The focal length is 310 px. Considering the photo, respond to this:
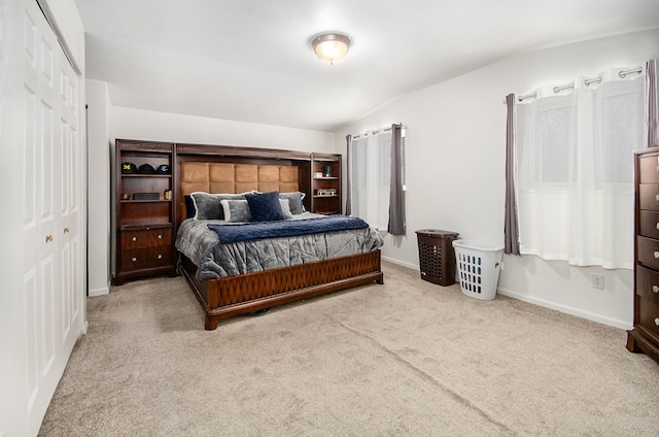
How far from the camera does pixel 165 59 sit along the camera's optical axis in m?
3.18

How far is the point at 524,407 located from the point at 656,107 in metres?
2.31

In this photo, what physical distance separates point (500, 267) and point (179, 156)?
440cm

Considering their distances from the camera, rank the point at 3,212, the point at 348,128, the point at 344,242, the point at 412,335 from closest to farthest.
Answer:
the point at 3,212
the point at 412,335
the point at 344,242
the point at 348,128

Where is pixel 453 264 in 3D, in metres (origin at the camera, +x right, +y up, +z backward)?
(1.47, -0.54, -3.70)

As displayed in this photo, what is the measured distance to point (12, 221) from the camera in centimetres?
117

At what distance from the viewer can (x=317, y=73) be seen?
3703 mm

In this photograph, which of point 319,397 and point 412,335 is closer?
point 319,397

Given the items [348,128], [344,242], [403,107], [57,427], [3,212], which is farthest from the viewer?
[348,128]

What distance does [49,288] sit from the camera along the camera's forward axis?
1654 millimetres

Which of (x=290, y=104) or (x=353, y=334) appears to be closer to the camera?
(x=353, y=334)

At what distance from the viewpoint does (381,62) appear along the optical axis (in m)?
3.38

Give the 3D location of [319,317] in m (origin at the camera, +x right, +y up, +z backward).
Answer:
(-0.09, -0.88, -2.76)

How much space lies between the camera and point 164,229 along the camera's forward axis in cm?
404

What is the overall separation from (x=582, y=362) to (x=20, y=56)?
3.33 meters

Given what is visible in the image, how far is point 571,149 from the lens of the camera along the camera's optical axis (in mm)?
2697

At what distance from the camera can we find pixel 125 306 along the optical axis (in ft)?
9.93

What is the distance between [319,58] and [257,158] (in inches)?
91.6

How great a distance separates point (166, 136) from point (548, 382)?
4.91m

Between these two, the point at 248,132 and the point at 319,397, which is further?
the point at 248,132

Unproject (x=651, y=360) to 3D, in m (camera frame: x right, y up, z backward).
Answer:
(2.08, -0.91, -2.02)

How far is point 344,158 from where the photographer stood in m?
5.72

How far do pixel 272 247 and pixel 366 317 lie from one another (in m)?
1.06
